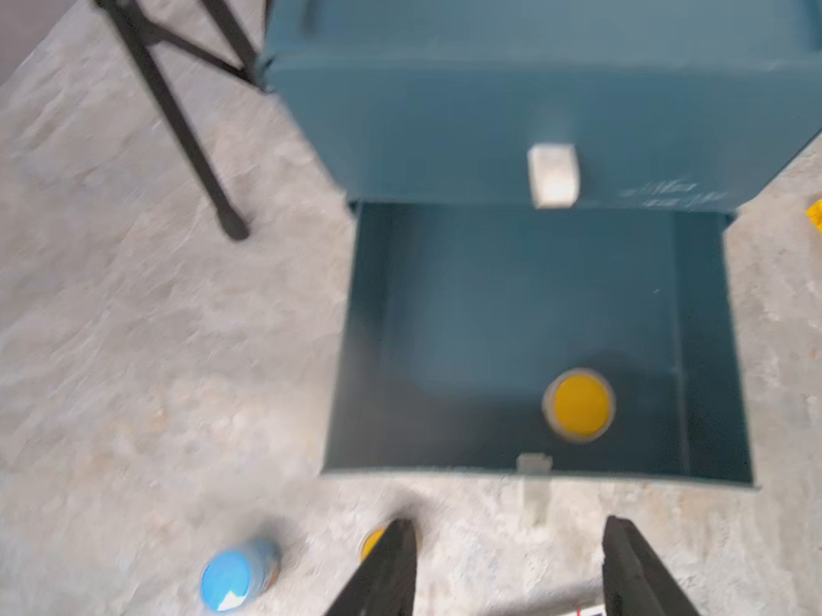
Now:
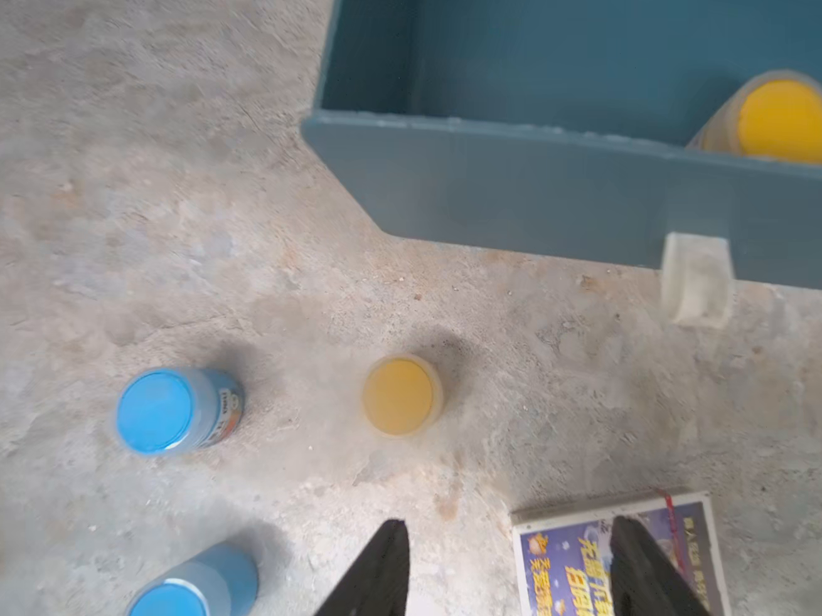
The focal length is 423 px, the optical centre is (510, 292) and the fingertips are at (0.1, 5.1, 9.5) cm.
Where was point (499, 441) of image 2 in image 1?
[460, 574]
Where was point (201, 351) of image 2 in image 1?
[250, 525]
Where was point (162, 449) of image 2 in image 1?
[229, 608]
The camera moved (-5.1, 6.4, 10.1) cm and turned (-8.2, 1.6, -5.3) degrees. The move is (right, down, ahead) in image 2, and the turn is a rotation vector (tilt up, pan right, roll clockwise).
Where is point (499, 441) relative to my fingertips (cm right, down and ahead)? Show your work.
Match in image 1: (460, 574)
Lens distortion: small
Corrected for the turn = (460, 574) rotated by (8.2, -1.6, 5.3) degrees = (431, 489)
Parallax in x = 431 − 499 = -68 px
Pixels from centre = 431 − 510 = -79 px
Depth = (focal length × move right − pixels from centre × move ahead) ÷ parallax = (423 × (-5.1) − (-79) × 10.1) ÷ (-68) = (-2157.3 − (-797.9)) ÷ (-68) = -1359.4 ÷ (-68) = 20.0 cm
Right of the camera ≈ -0.5 cm
Down from the camera ≈ 6.6 cm
From the fingertips = (right, down, depth) − fingertips = (-0.5, 6.6, 20.0) − (0.1, 5.1, 9.5) = (-0.6, 1.5, 10.5) cm
Between the fingers? no
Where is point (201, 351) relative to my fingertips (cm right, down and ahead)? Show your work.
Match in image 1: (250, 525)
Lens distortion: small, but non-square pixels can throw off triangulation
Estimated depth ≈ 20.4 cm
Right of the camera ≈ -14.9 cm
Down from the camera ≈ 2.6 cm
From the fingertips = (right, down, depth) − fingertips = (-14.9, 2.6, 20.4) − (0.1, 5.1, 9.5) = (-15.0, -2.5, 10.9) cm
Between the fingers? no
